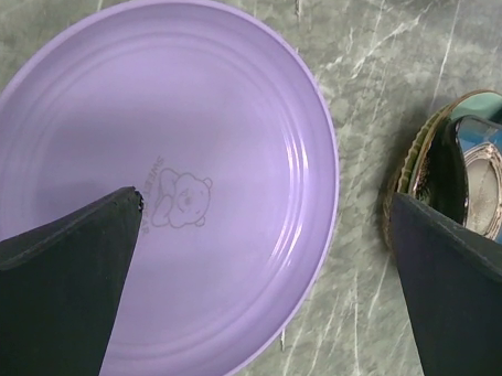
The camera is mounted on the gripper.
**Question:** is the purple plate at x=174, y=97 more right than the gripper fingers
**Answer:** no

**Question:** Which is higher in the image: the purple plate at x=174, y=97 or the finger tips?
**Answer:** the purple plate at x=174, y=97

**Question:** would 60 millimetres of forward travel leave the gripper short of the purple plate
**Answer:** yes

